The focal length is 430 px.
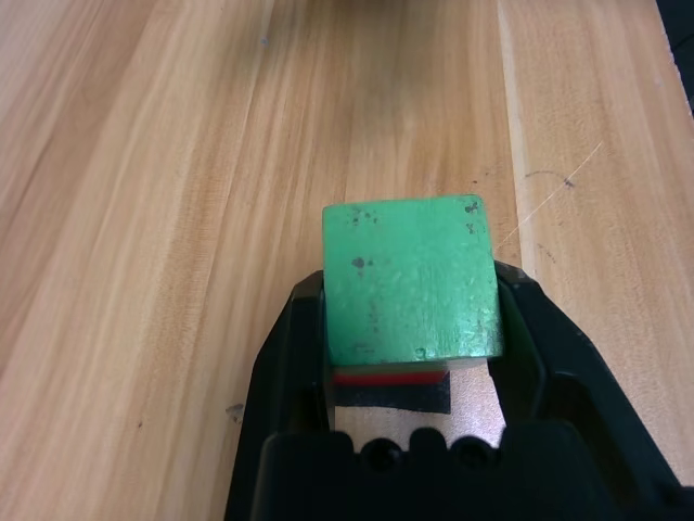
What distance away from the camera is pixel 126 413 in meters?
0.169

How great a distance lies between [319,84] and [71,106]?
139mm

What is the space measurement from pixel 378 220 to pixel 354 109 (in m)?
0.141

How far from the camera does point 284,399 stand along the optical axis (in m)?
0.078

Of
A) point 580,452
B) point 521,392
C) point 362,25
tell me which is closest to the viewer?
point 580,452

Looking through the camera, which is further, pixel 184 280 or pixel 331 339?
pixel 184 280

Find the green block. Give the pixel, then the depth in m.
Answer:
(413,280), 0.100 m

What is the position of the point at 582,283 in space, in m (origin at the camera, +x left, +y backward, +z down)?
(-0.100, -0.182, 0.010)

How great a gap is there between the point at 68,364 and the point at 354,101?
0.183 metres

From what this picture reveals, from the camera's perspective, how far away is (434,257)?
0.101 meters

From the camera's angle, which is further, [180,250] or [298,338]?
[180,250]

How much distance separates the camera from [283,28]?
0.253 meters

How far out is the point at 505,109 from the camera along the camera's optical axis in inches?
8.74

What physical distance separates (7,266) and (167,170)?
0.085 m

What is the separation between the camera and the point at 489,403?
0.165 m

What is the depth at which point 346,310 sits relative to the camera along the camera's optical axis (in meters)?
0.099

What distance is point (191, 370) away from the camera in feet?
0.572

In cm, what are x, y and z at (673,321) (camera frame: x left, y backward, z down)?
(-13.2, -17.3, 2.5)
